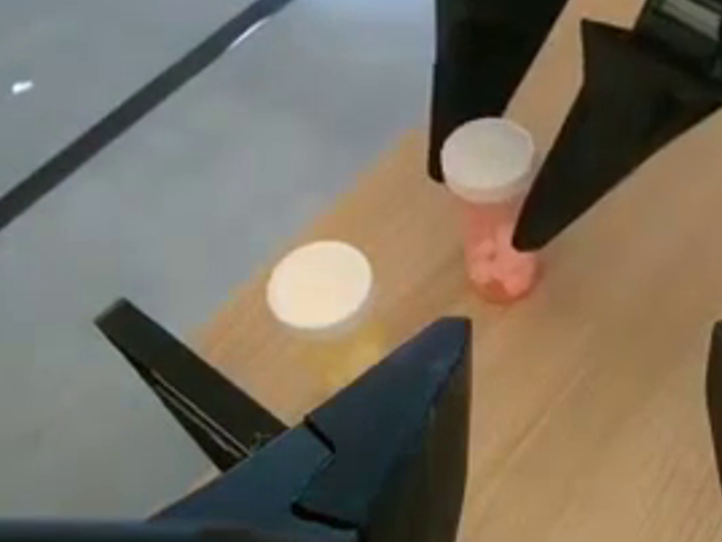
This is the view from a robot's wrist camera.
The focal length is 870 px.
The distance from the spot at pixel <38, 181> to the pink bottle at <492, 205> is 71.3 inches.
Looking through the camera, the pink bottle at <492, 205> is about 9.7 inches away.
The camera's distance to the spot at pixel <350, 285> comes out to 8.9 inches.
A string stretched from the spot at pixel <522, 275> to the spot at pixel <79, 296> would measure 59.5 inches.
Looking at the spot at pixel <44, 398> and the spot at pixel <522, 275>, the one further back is the spot at pixel <44, 398>.
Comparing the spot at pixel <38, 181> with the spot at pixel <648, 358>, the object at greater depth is the spot at pixel <38, 181>.
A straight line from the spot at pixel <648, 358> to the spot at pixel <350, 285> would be 4.0 inches long.
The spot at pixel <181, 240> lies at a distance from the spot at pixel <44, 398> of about 14.2 inches.
